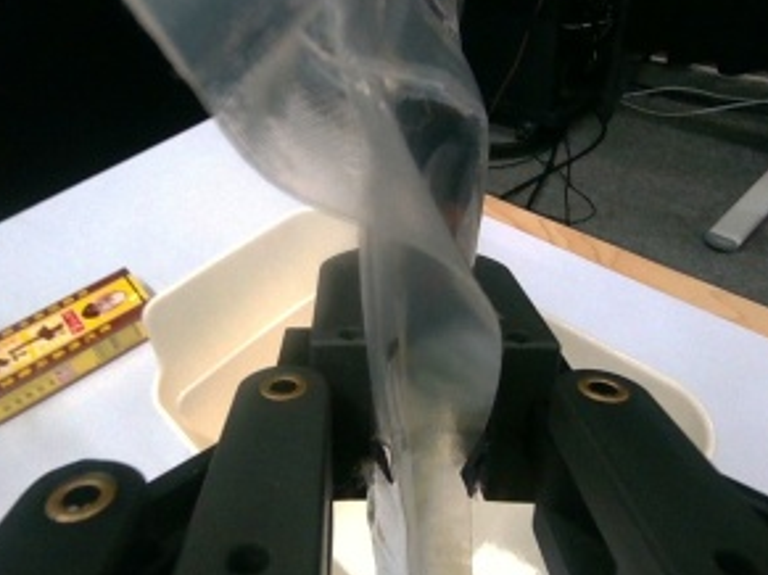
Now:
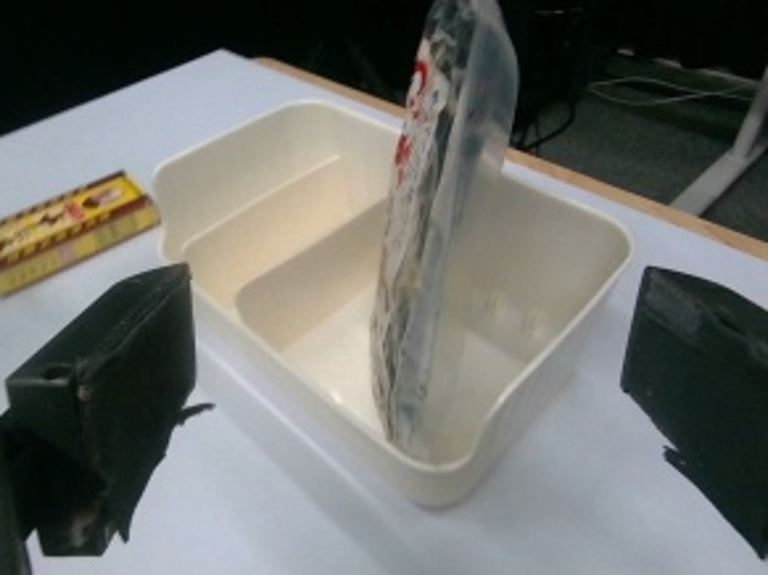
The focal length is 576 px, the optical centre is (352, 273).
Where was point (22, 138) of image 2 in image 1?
[27, 220]
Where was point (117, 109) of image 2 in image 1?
[125, 183]
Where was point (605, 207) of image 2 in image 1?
[656, 304]
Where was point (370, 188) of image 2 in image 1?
hidden
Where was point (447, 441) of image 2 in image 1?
out of view
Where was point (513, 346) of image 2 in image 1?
hidden
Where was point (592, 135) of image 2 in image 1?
[626, 151]
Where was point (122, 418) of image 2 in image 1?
on the gripper
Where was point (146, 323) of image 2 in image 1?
on the gripper
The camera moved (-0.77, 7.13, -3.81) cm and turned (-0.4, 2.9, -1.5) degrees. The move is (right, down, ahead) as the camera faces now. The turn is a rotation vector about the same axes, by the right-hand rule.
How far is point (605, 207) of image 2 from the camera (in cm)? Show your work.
Same point in image 1: (656, 304)
Lens distortion: small
Without the rotation = (656, 304) rotated by (0.4, -2.9, 1.5) degrees = (619, 307)
Shift in y = 307 − 207 = 100 px
Pixels from centre = 307 − 273 = 34 px
Depth = (focal length × move down − pixels from centre × move ahead) ÷ shift = (576 × 7.13 − 34 × (-3.81)) ÷ 100 = (4106.88 − (-129.54)) ÷ 100 = 4236.42 ÷ 100 = 42.4 cm
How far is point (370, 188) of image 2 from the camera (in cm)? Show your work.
Same point in image 1: hidden, so can't triangulate
Depth ≈ 37.5 cm
